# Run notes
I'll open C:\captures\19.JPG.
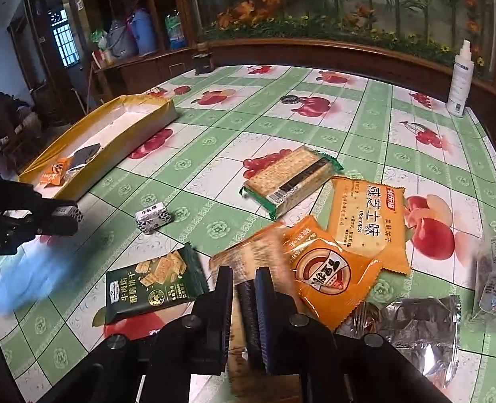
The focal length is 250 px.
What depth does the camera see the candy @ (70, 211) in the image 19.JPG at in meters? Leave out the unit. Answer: 0.187
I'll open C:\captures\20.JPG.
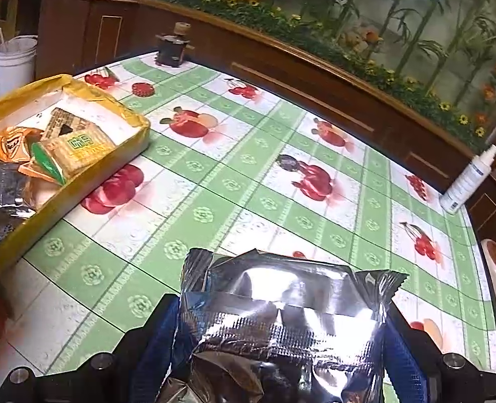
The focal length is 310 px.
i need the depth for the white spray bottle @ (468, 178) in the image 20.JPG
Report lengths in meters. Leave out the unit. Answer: 0.500
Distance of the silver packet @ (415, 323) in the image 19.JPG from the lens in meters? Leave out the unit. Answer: 0.118
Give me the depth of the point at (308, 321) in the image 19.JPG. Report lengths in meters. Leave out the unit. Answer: 0.076
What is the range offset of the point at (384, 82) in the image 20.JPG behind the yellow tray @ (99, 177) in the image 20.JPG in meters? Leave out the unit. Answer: 0.840
